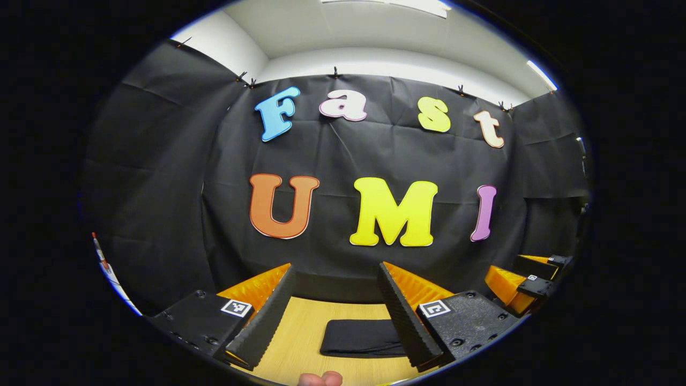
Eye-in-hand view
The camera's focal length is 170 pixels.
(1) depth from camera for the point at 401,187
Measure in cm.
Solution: 63.3
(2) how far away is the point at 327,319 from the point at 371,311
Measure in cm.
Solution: 19.7
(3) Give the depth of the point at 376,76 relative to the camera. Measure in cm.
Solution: 71.1
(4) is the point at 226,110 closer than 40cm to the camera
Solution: no
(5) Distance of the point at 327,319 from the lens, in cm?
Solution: 53.3
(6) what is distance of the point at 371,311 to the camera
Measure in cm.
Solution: 58.1
